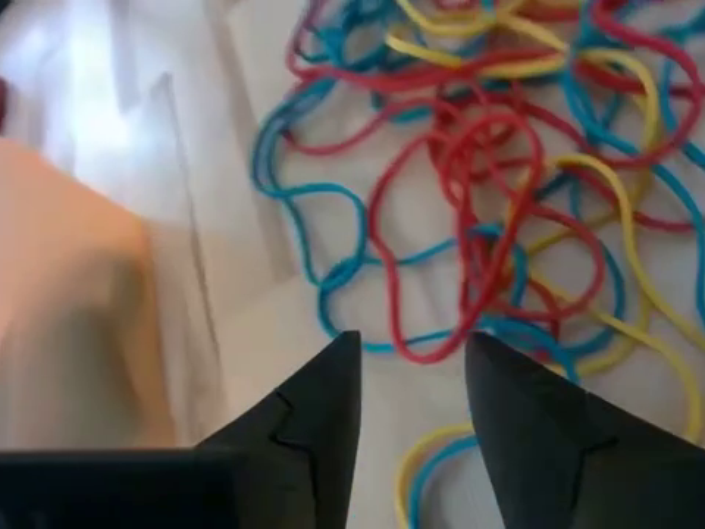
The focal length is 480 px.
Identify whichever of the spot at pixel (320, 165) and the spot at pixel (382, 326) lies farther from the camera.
The spot at pixel (320, 165).

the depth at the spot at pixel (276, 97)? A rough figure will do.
About 0.20m.

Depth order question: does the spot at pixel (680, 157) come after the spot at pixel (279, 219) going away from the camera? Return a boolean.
False

